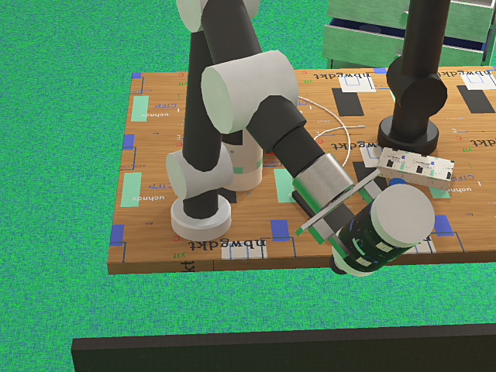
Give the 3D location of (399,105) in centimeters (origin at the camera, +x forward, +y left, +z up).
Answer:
(145.1, -29.0, 15.3)

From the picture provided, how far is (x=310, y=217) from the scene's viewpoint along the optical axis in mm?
1356

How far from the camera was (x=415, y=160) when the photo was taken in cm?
146.3

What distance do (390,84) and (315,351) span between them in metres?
0.660

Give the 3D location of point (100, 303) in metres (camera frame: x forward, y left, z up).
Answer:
(2.357, 0.458, -0.364)

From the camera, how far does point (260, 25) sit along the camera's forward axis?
392.3cm

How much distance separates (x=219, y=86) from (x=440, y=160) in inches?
28.72

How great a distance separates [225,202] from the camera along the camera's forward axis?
4.382 ft

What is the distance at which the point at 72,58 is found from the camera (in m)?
3.623

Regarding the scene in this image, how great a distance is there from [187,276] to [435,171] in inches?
47.40

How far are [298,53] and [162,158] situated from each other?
2305mm

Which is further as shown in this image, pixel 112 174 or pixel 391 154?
pixel 112 174

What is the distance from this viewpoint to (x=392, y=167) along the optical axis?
1.442 m

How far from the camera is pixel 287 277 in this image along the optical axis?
2455mm

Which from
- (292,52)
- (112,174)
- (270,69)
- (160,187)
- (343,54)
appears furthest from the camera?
(292,52)

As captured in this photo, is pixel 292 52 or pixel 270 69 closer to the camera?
pixel 270 69

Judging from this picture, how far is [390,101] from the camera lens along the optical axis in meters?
1.683
